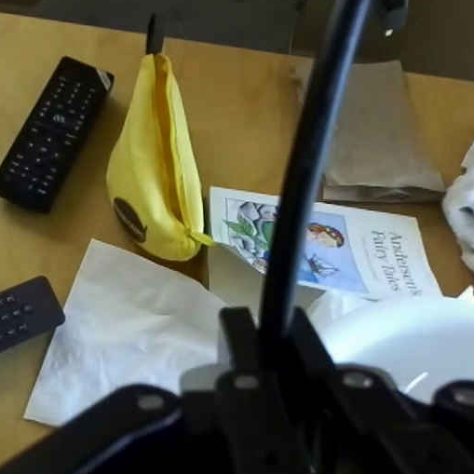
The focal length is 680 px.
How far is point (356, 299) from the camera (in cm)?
52.3
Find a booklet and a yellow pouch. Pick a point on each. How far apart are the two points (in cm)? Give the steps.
Booklet: pixel (365, 260), depth ~ 59.4 cm
Yellow pouch: pixel (154, 185), depth ~ 56.3 cm
Offset in the image plane ~ 19.4 cm
Depth offset = 59.4 - 56.3 = 3.1 cm
Straight-line distance = sqrt(offset in the image plane**2 + depth offset**2) = sqrt(19.4**2 + 3.1**2) = 19.6 cm
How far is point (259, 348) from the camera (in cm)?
14.4
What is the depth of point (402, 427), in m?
0.106
